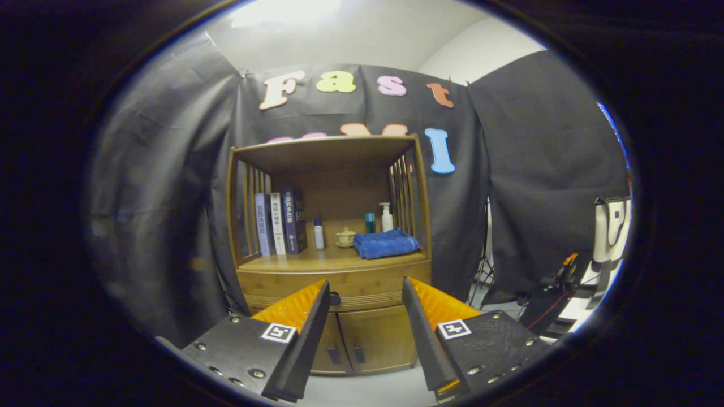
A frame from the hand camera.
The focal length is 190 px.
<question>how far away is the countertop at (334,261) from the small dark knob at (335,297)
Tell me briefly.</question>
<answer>Around 13.2 cm.</answer>
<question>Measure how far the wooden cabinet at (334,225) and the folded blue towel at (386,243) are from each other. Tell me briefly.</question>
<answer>Around 35.5 cm.</answer>
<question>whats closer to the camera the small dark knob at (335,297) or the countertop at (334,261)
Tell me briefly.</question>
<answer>The small dark knob, it seems.</answer>
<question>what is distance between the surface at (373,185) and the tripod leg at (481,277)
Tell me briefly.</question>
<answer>That's roughly 114.0 cm.</answer>
